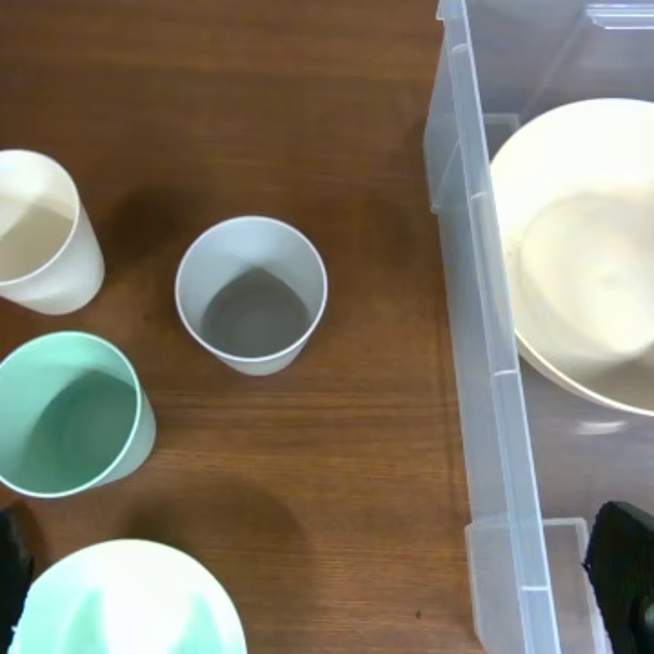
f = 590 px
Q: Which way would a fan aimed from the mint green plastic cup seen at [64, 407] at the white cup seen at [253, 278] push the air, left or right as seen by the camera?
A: Right.
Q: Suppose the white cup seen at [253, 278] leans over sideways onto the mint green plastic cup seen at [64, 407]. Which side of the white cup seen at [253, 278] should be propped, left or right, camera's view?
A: Left.
